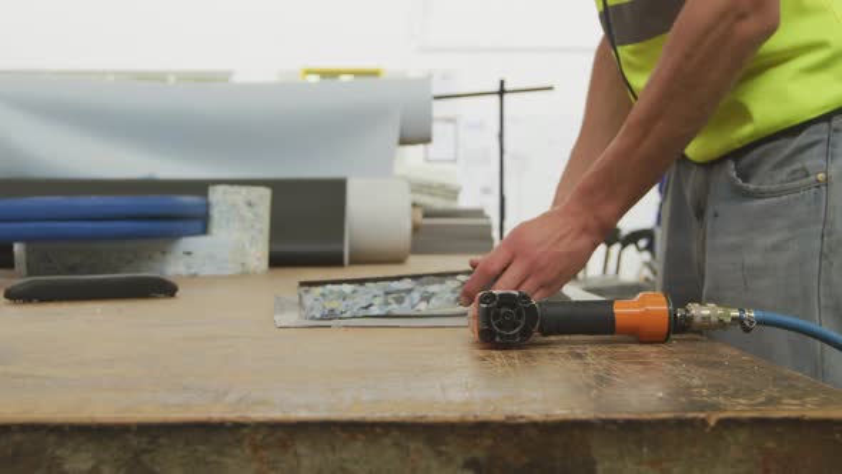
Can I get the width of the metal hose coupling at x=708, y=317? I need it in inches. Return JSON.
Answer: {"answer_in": 0.9}
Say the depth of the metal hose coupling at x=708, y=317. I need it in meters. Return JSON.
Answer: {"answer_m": 0.998}
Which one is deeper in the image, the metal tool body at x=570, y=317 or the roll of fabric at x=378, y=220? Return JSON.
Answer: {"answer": "roll of fabric"}
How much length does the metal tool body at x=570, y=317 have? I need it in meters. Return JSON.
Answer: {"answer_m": 0.188}
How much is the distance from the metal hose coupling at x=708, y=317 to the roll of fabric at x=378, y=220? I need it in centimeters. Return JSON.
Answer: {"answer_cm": 91.8}
